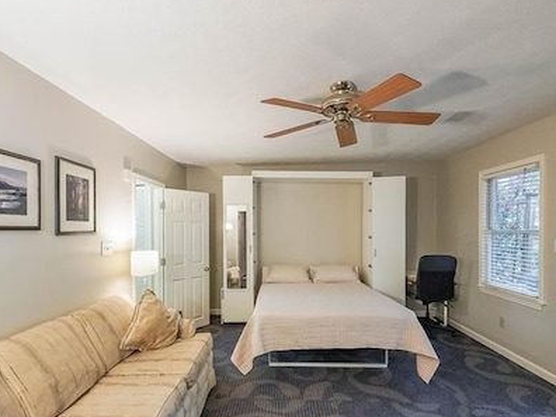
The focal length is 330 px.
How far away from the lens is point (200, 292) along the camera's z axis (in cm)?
462

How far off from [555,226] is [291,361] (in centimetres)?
277

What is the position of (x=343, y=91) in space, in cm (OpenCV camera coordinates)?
(42, -75, 227)

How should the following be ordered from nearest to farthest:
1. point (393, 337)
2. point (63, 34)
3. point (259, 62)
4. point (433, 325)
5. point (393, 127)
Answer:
point (63, 34) < point (259, 62) < point (393, 337) < point (393, 127) < point (433, 325)

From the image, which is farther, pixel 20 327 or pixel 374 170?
pixel 374 170

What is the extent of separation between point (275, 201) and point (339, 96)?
3.23m

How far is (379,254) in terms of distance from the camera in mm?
4760

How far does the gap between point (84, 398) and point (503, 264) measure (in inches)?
165

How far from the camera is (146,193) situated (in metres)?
4.18

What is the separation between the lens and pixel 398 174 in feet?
17.2

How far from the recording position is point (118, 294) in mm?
3051

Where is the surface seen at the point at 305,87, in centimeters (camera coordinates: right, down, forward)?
(18, -83, 243)

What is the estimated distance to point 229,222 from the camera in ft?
15.8

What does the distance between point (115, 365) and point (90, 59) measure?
2.00m

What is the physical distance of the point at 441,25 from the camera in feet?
5.84

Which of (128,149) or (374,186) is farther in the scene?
(374,186)

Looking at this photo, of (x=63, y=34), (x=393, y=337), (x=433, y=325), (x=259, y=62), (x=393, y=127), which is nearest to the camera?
(x=63, y=34)

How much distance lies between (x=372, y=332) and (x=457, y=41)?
2.26 m

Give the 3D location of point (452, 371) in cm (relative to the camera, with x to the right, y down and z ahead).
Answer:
(170, 161, 322)

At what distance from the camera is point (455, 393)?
9.11 feet

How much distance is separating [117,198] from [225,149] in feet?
4.99

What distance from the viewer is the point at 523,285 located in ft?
11.5

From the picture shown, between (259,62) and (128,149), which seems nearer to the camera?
(259,62)
